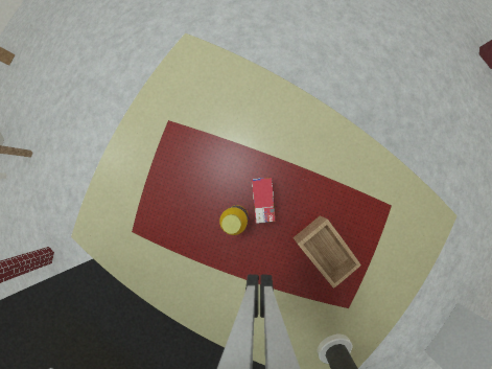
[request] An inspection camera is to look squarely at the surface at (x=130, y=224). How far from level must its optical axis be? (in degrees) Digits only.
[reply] 87
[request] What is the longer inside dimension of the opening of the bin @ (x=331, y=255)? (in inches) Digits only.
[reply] 4.3
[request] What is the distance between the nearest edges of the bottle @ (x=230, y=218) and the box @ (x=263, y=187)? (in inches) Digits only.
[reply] 0.6
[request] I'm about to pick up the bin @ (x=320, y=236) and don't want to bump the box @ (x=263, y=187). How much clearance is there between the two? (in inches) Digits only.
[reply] 2.3
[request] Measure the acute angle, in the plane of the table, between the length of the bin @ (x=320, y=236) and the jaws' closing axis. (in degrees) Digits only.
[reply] 50
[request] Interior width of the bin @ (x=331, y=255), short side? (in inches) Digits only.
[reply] 2.3
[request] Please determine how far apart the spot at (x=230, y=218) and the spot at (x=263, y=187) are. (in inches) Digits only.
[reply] 3.5
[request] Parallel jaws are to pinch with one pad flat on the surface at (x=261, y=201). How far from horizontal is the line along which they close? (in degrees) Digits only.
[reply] 90
